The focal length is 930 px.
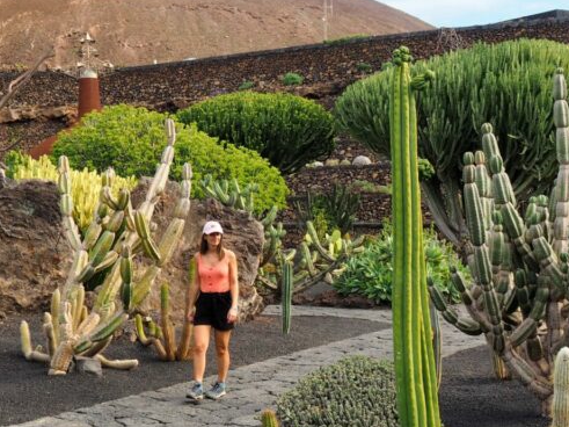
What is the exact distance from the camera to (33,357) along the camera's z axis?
26.8 ft

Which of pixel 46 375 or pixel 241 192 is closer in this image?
pixel 46 375

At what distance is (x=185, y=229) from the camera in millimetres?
11120

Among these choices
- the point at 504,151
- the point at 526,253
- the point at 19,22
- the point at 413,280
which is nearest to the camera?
the point at 413,280

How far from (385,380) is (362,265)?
783 centimetres

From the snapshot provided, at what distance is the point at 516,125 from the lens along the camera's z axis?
56.2 feet

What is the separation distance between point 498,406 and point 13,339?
4998 millimetres

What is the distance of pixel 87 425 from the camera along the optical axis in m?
6.34

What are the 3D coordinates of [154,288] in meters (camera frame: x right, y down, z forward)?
(-1.50, 0.86, 10.64)

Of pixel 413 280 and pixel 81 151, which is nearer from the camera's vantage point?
pixel 413 280

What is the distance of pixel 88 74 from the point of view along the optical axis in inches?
1195

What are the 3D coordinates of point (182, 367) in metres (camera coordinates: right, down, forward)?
(-0.96, 1.45, 8.68)

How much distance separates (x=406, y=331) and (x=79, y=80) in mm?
30041

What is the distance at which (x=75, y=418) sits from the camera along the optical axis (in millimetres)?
6520

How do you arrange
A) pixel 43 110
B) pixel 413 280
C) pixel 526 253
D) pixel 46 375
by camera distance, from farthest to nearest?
pixel 43 110, pixel 46 375, pixel 526 253, pixel 413 280

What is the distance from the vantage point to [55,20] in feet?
210

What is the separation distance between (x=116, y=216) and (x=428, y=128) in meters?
10.5

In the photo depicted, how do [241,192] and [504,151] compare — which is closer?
[241,192]

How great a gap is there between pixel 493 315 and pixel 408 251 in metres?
3.05

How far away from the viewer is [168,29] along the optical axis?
64.5m

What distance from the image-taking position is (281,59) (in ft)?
114

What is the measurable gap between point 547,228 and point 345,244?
820 cm

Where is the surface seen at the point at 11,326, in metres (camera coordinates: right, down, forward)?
(-2.98, 1.23, 9.86)
